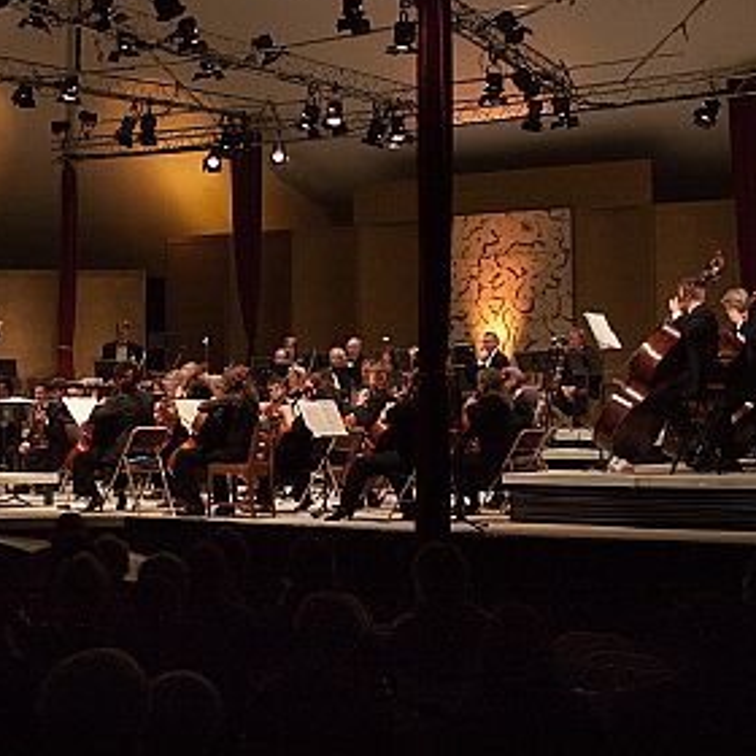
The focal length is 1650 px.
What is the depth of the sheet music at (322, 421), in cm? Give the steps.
Edge pixels: (298, 402), (347, 434)
Real size ≈ 40.9 cm
Size in the image = √((347 - 298)² + (434 - 402)²) = 59 px
Depth = focal length · real size / size in the image = 1650 · 40.9 / 59 = 1143.8 cm
